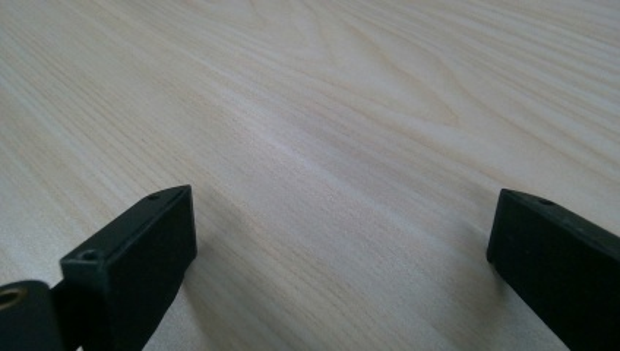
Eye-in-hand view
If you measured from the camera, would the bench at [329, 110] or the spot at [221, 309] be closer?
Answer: The spot at [221, 309]
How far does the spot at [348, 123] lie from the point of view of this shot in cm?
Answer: 12.2 centimeters
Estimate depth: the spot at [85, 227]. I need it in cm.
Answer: 10.3 centimeters
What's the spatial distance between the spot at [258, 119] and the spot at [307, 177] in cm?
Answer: 3.2 centimeters
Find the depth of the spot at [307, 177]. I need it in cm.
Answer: 11.1 centimeters
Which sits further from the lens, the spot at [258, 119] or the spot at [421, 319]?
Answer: The spot at [258, 119]
